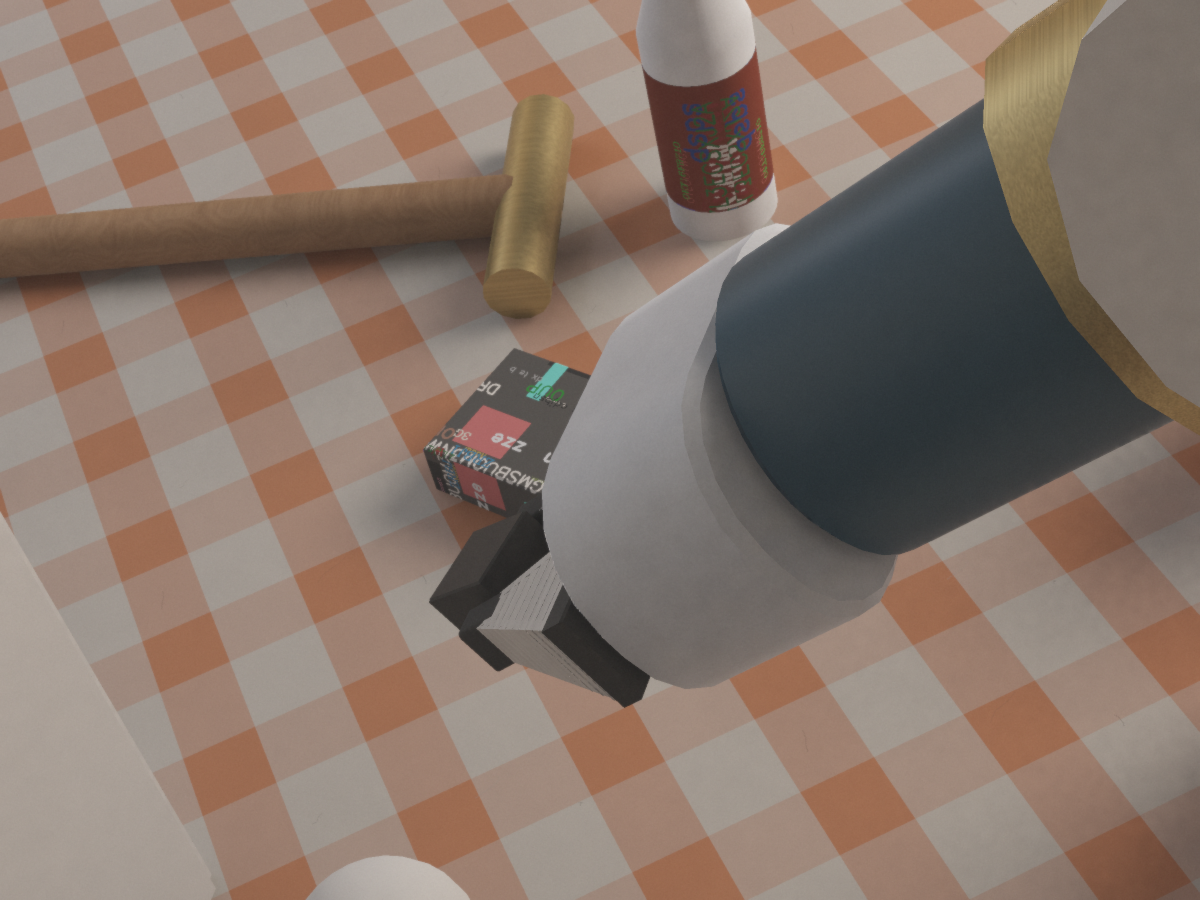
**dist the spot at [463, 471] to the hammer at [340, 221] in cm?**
15.9cm.

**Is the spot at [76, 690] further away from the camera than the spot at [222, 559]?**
Nope.

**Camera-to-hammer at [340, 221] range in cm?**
82.6cm.

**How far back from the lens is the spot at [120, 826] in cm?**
57.8cm.

